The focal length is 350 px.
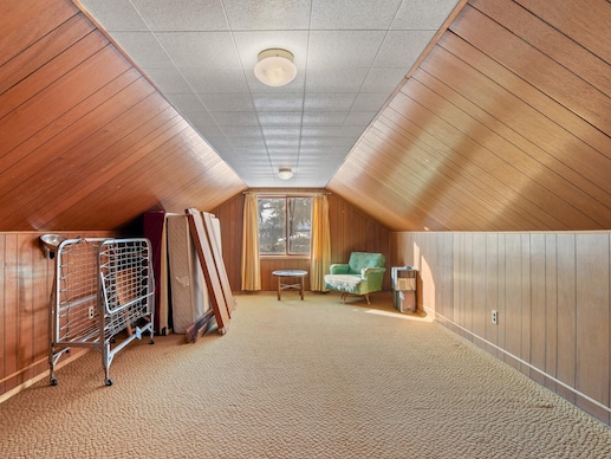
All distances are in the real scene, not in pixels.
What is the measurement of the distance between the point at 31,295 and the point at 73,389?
846mm

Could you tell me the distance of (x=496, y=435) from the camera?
6.89ft

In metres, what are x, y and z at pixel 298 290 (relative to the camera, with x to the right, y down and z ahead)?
(-0.16, 1.22, 6.97)

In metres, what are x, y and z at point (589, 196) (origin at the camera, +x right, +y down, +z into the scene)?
(1.62, -0.19, 2.09)

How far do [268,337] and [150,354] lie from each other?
50.0 inches

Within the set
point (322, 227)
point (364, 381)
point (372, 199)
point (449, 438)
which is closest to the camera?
point (449, 438)

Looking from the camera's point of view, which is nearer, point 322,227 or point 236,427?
point 236,427

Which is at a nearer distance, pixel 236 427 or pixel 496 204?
pixel 236 427

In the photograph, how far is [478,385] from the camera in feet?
9.23

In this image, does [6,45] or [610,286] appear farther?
[610,286]

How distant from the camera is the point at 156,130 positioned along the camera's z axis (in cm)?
270

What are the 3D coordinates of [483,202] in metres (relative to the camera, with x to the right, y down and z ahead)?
(1.53, -0.23, 3.09)

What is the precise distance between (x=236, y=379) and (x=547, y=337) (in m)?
2.48

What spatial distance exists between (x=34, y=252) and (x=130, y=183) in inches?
38.2

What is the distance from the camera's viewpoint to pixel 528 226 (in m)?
2.95

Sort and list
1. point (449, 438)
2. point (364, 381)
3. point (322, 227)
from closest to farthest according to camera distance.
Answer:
point (449, 438), point (364, 381), point (322, 227)

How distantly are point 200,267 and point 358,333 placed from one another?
2.22 meters

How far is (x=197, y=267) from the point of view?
4531 millimetres

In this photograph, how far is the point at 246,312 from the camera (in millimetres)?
5223

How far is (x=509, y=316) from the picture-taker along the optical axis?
3.30 m

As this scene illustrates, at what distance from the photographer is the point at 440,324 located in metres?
4.67

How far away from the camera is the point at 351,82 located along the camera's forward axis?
2208 mm

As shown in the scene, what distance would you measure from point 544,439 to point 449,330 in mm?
2346
